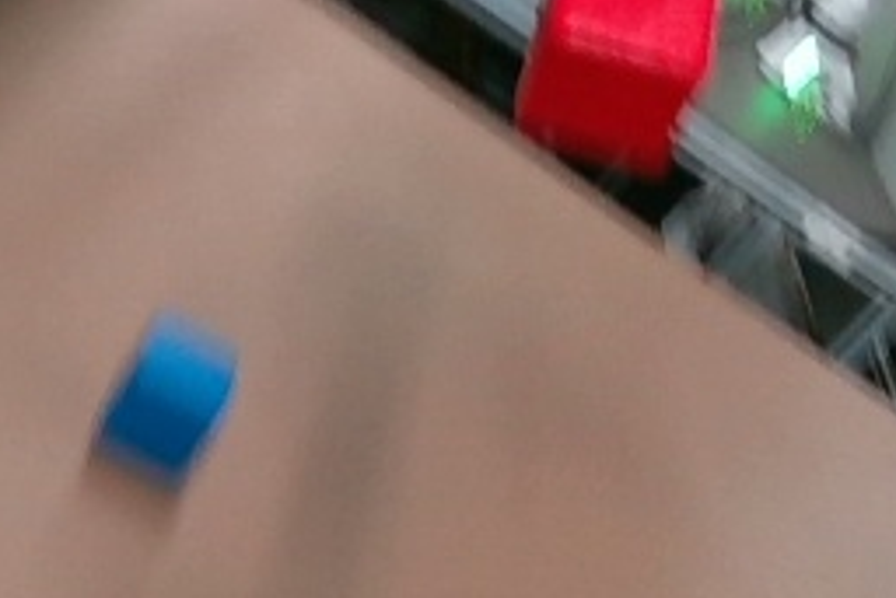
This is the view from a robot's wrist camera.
**If the blue cube @ (169,396) is towed to the left on screen, is it being pulled toward the held red block @ (621,47)?**
No.

**If a flash went off at the camera, which object would its light reach first, the blue cube @ (169,396) or the held red block @ (621,47)?**
The held red block.

**Which fits the blank to make this true, farther from or closer to: 'the blue cube @ (169,396) is ___ the camera than the held red block @ (621,47)'?**
Farther from.

**To nest the held red block @ (621,47) onto the blue cube @ (169,396), which horizontal direction must the held red block @ (621,47) move as the camera sees it: right or left?**
Left.

